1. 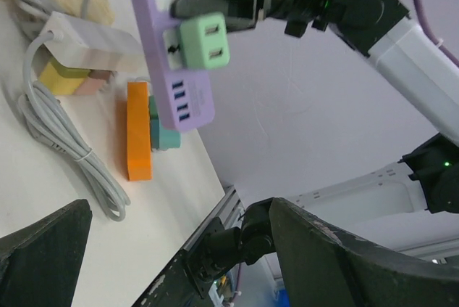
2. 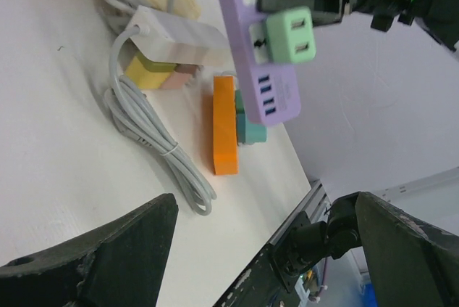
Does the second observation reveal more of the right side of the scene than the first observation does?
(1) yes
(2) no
2
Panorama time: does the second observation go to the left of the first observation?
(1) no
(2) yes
2
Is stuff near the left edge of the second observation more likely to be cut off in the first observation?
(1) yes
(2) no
1
